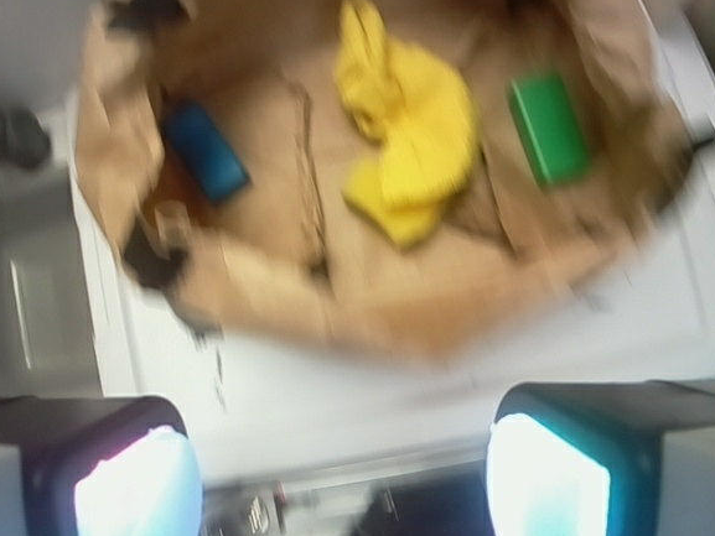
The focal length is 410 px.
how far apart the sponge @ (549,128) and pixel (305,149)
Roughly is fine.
146 mm.
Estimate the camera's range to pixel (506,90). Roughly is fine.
258 mm.
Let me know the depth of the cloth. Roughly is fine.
248 mm.
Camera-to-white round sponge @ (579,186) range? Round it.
Not in the image.
